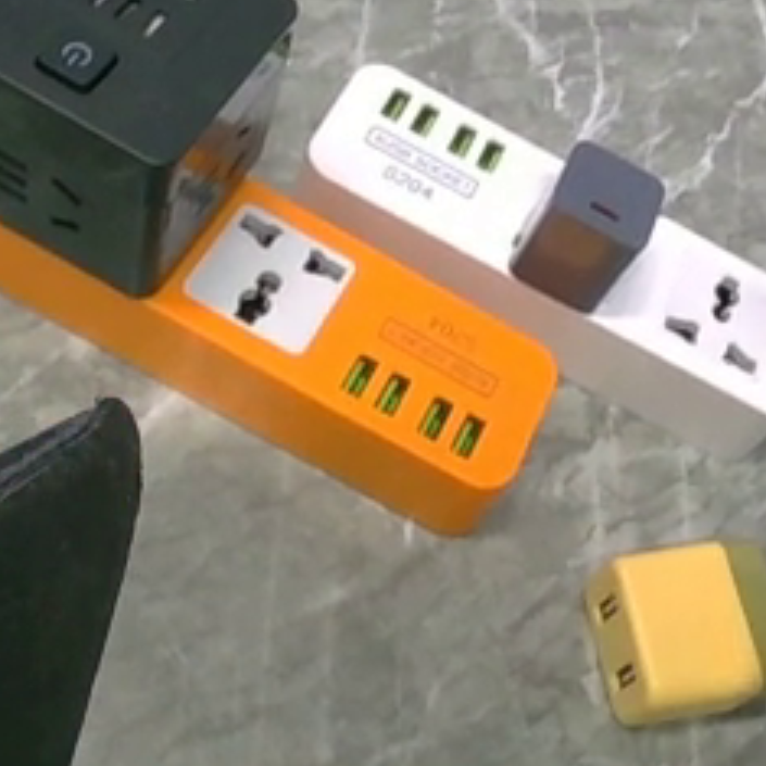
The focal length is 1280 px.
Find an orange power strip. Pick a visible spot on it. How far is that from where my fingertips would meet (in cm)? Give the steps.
Where the fingertips would meet: pixel (502, 447), depth ≈ 14.9 cm
Orange power strip: pixel (301, 334), depth ≈ 32.0 cm
Ahead = object depth - fingertip depth = 32.0 - 14.9 = 17.1 cm
Right of the fingertips ≈ -5.7 cm
Down from the fingertips ≈ -0.8 cm
Total distance = √(ahead² + right² + down²) = √(17.1² + (-5.7)² + (-0.8)²) = 18.0 cm
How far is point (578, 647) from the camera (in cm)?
33.8
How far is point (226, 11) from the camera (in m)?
0.283
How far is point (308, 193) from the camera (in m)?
0.356
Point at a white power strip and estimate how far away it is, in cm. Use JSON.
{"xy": [699, 343], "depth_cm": 36.8}
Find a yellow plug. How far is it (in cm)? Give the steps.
Location: (692, 627)
Edges: (674, 549), (707, 715)
Apparent size = √((707 - 674)² + (715 - 549)²) = 169 px
Physical size ≈ 4.2 cm
Distance from the camera = focal length · physical size / apparent size = 1280 · 4.2 / 169 = 31.8 cm
